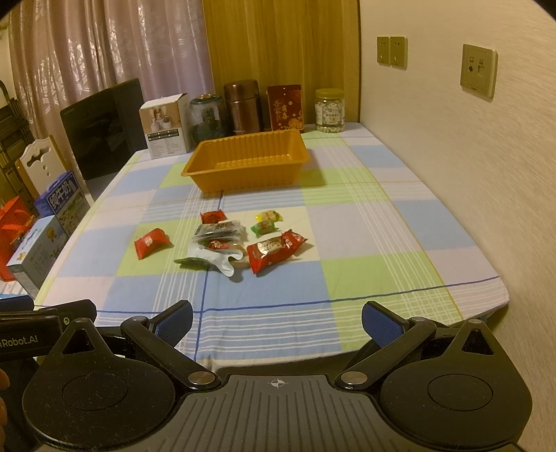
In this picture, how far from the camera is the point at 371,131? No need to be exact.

Around 78 centimetres.

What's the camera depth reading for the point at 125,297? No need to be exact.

Around 35 centimetres.

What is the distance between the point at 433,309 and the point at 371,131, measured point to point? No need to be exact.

Around 68 centimetres.

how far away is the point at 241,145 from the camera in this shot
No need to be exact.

Around 66 centimetres.

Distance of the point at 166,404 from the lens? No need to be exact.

Around 5 centimetres.

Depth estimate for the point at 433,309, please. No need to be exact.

Around 29 centimetres.

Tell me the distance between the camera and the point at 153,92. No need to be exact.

Around 138 centimetres.

